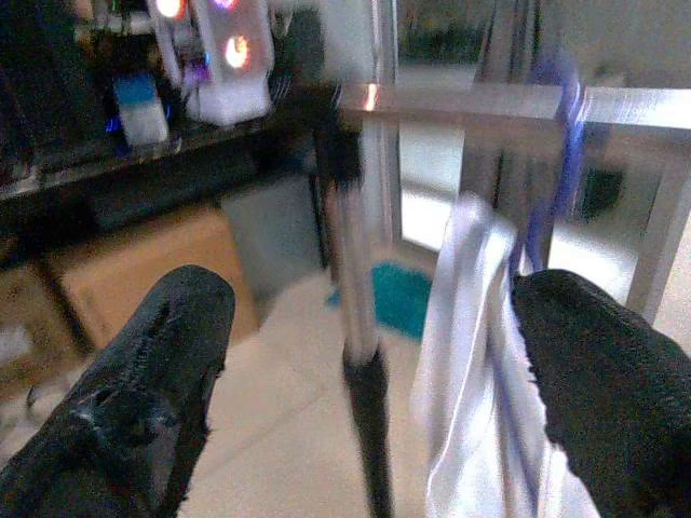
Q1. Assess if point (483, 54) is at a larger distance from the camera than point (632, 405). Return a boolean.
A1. True

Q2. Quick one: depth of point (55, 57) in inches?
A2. 37.1 in.

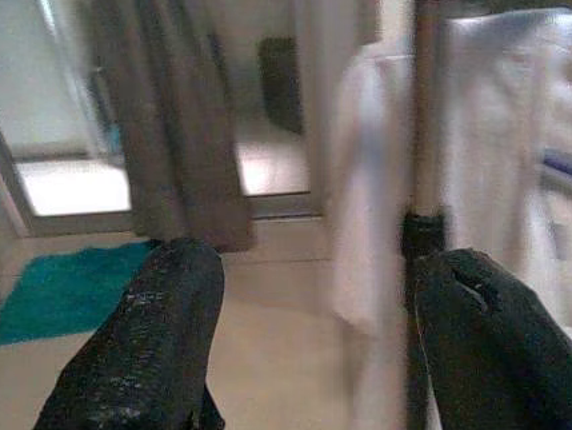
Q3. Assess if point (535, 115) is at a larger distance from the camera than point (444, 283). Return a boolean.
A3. True

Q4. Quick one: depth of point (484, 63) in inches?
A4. 13.4 in.

